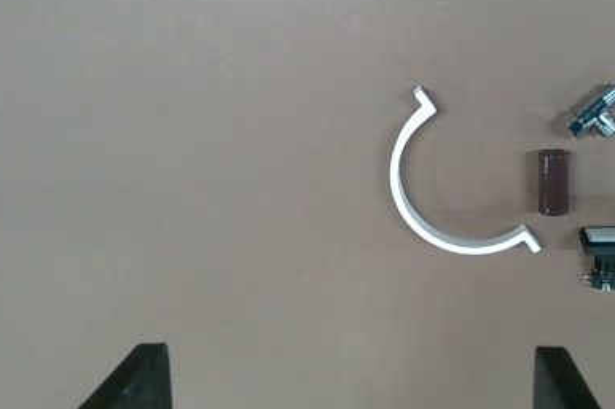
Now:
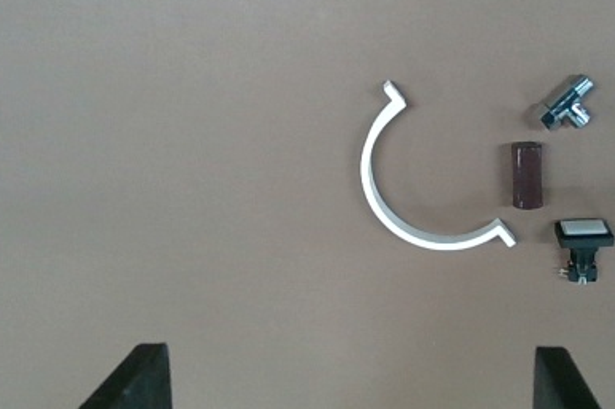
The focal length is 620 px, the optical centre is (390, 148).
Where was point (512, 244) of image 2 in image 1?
[537, 250]
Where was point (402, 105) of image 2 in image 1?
[432, 111]
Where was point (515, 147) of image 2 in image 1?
[542, 154]
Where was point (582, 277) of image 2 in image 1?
[605, 284]
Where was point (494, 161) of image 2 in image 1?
[521, 167]
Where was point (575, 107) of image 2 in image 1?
[603, 116]
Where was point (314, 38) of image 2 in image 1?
[347, 43]
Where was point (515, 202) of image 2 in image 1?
[541, 209]
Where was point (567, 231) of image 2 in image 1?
[592, 238]
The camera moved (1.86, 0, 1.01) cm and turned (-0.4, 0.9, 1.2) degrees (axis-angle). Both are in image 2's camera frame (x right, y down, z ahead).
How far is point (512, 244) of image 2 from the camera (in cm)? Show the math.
In image 1: (537, 250)
Lens distortion: small
Corrected for the turn = (537, 250) rotated by (0.4, -0.9, -1.2) degrees = (529, 242)
Disparity in x = 529 − 512 = 17 px
Pixels from centre = 529 − 390 = 139 px
Depth = (focal length × move right − pixels from centre × move ahead) / disparity = (620 × 1.86 − 139 × 1.01) / 17 = (1153.2 − 140.39) / 17 = 1012.81 / 17 = 59.6 cm
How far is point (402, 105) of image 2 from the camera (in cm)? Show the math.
In image 1: (432, 111)
Lens distortion: small
Corrected for the turn = (432, 111) rotated by (0.4, -0.9, -1.2) degrees = (421, 106)
Disparity in x = 421 − 402 = 19 px
Pixels from centre = 421 − 390 = 31 px
Depth = (focal length × move right − pixels from centre × move ahead) / disparity = (620 × 1.86 − 31 × 1.01) / 19 = (1153.2 − 31.31) / 19 = 1121.89 / 19 = 59.0 cm
